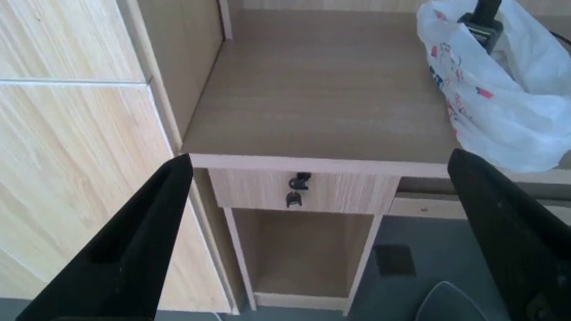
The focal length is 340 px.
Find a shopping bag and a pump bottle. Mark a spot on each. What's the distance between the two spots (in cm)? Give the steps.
Shopping bag: pixel (515, 89), depth ≈ 40.8 cm
Pump bottle: pixel (485, 19), depth ≈ 50.6 cm
Offset in the image plane ≈ 13.6 cm
Depth offset = 50.6 - 40.8 = 9.8 cm
Distance = √(offset in the image plane² + depth offset²) = √(13.6² + 9.8²) = 16.8 cm
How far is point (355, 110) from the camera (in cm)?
53.4
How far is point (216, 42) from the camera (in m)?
0.63
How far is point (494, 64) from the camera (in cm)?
42.4
